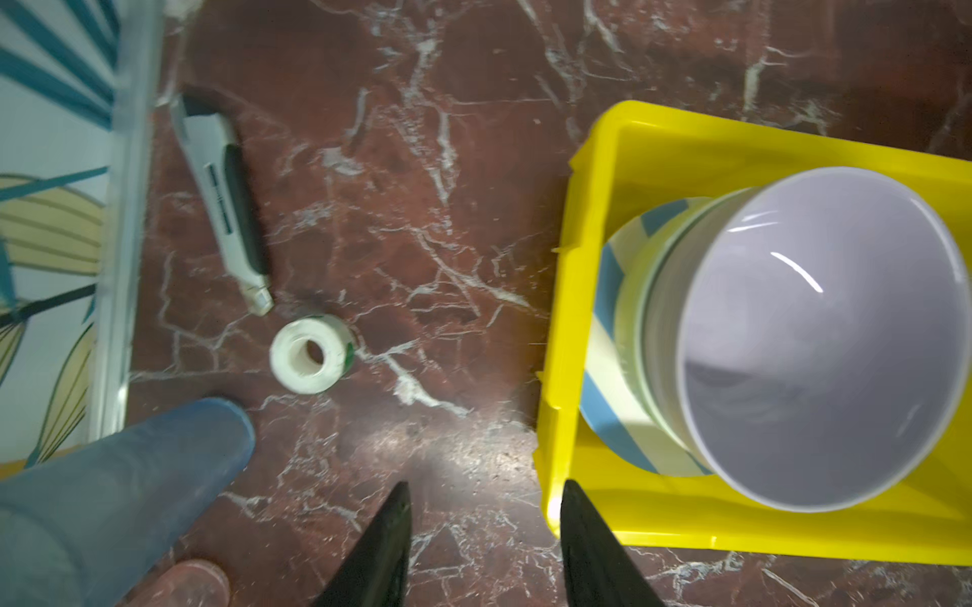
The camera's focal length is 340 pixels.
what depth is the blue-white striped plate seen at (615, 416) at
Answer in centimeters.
26.6 centimeters
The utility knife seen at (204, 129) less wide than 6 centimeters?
Yes
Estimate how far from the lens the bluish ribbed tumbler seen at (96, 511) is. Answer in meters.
0.164 meters
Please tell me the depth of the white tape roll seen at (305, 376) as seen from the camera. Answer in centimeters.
25.8 centimeters
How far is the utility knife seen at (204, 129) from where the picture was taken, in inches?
9.7 inches
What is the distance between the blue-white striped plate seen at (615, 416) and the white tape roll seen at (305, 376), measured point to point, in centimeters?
24.0 centimeters
